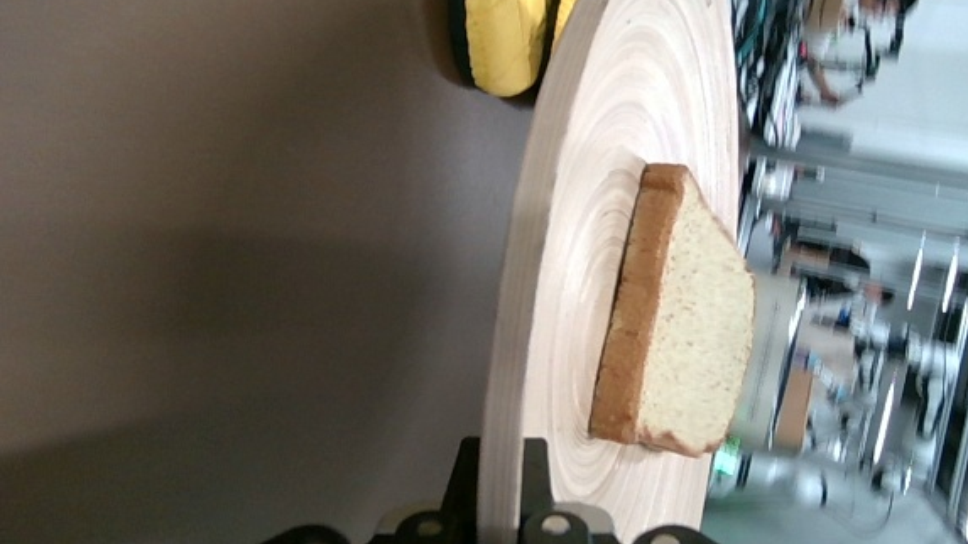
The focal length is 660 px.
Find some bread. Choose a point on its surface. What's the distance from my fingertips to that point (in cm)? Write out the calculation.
Where the fingertips would meet: at (504, 476), depth ≈ 16.4 cm
Bread: at (681, 330), depth ≈ 27.9 cm
Forward = object depth - fingertip depth = 27.9 - 16.4 = 11.5 cm
Right of the fingertips ≈ 6.8 cm
Down from the fingertips ≈ -1.9 cm
Distance = √(forward² + right² + down²) = √(11.5² + 6.8² + (-1.9)²) = 13.5 cm
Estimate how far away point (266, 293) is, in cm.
21.7
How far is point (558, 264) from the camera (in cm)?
20.8
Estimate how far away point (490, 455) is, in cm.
11.9
